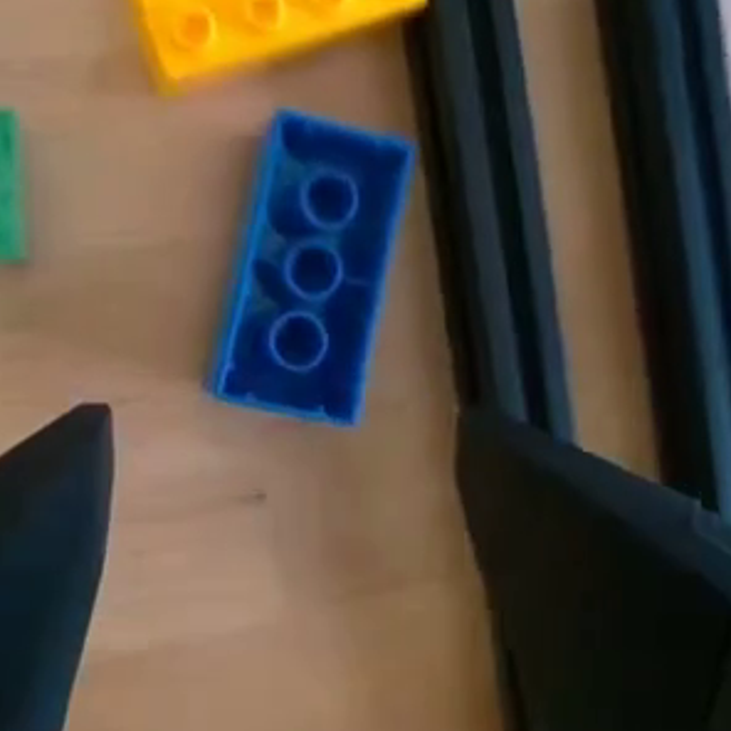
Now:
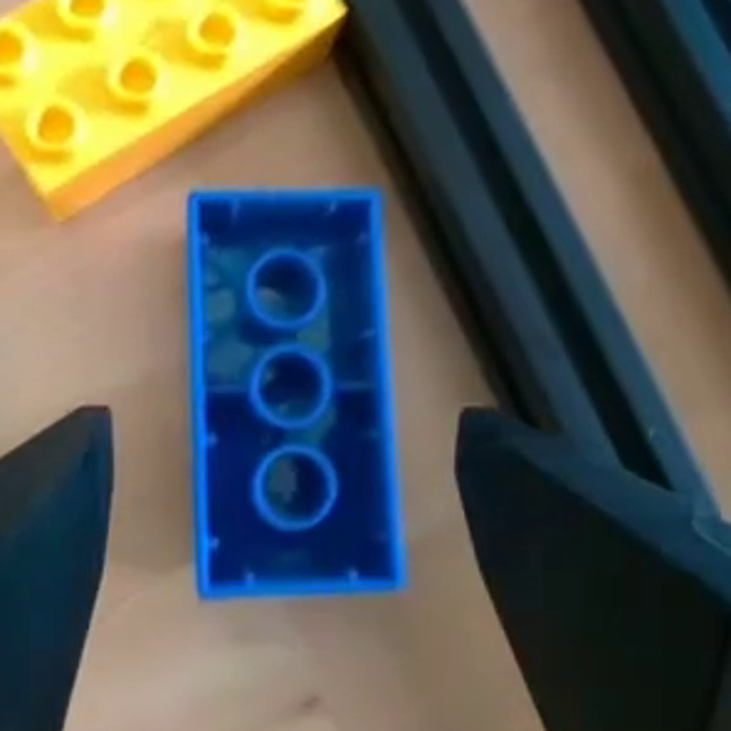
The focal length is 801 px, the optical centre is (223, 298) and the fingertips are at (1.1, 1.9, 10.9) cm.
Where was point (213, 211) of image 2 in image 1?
[292, 127]
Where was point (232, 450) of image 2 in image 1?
[260, 304]
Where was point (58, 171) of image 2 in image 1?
[183, 61]
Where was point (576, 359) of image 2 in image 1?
[516, 301]
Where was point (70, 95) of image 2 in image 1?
[210, 5]
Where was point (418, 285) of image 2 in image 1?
[418, 217]
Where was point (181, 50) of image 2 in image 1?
out of view
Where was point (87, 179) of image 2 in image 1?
[205, 74]
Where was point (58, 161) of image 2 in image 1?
[184, 53]
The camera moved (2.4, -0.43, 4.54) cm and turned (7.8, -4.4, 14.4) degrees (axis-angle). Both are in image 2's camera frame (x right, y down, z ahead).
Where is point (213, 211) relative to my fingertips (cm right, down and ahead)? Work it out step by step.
Match in image 1: (292, 127)
Lens distortion: small
With the camera's turn undone = (292, 127) rotated by (-7.8, 4.4, -14.4) degrees = (321, 217)
Disparity in x = 321 − 213 = 108 px
Pixels from centre = 321 − 223 = 98 px
Depth = (focal length × move right − pixels from centre × move ahead) ÷ disparity = (801 × 2.4 − 98 × 4.54) ÷ 108 = (1922.4 − 444.92) ÷ 108 = 1477.48 ÷ 108 = 13.7 cm
Right of the camera = (x − centre x) × depth ÷ focal length = (213 − 223) × 13.7 ÷ 801 = -0.2 cm
Down from the camera = (y − centre y) × depth ÷ focal length = (211 − 298) × 13.7 ÷ 801 = -1.5 cm
Offset = (right, down, depth) − fingertips = (-0.2, -1.5, 13.7) − (1.1, 1.9, 10.9) = (-1.3, -3.4, 2.8) cm
Is that point where the fingertips would close? no
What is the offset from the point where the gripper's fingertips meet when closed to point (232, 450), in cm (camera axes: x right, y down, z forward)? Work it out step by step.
Match in image 1: (260, 304)
Lens distortion: small
With the camera's turn undone = (260, 304) rotated by (-7.8, 4.4, -14.4) degrees = (336, 396)
Disparity in x = 336 − 232 = 104 px
Pixels from centre = 336 − 223 = 113 px
Depth = (focal length × move right − pixels from centre × move ahead) ÷ disparity = (801 × 2.4 − 113 × 4.54) ÷ 104 = (1922.4 − 513.02) ÷ 104 = 1409.38 ÷ 104 = 13.6 cm
Right of the camera = (x − centre x) × depth ÷ focal length = (232 − 223) × 13.6 ÷ 801 = 0.2 cm
Down from the camera = (y − centre y) × depth ÷ focal length = (450 − 298) × 13.6 ÷ 801 = 2.6 cm
Offset = (right, down, depth) − fingertips = (0.2, 2.6, 13.6) − (1.1, 1.9, 10.9) = (-0.9, 0.7, 2.7) cm
Is that point where the fingertips would close? no
